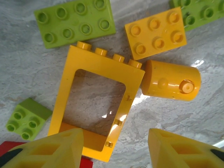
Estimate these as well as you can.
Q: Could you tell me how far apart the small lime green square brick at x=26, y=119 and the red brick at x=7, y=145 really are? I need it in inches.
A: 2.3
Q: How far is the red brick at x=7, y=145 from where the picture was taken? I need it in inches.
A: 6.3
Q: Looking at this photo, what's the depth of the long lime green brick at x=75, y=22? I need it in inches.
A: 4.5
